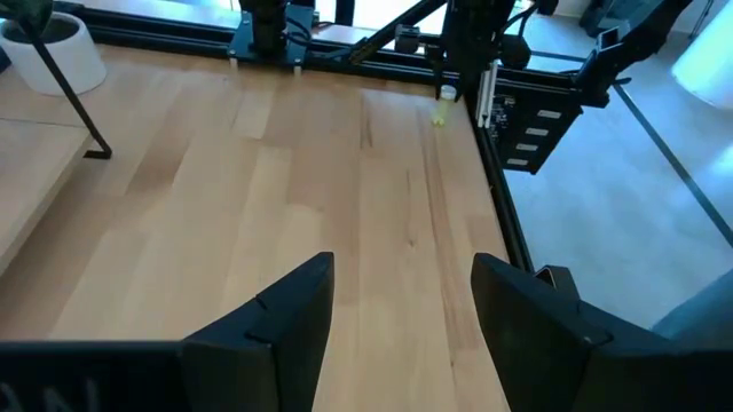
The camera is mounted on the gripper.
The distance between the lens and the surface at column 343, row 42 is sixty-seven centimetres.
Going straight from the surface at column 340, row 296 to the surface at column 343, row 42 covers forty-eight centimetres.
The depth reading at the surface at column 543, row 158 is eighty centimetres.
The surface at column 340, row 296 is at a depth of forty centimetres.
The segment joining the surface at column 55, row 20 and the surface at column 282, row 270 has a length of forty-eight centimetres.
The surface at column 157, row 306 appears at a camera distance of thirty-six centimetres.
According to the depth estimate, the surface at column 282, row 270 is forty-one centimetres from the camera.
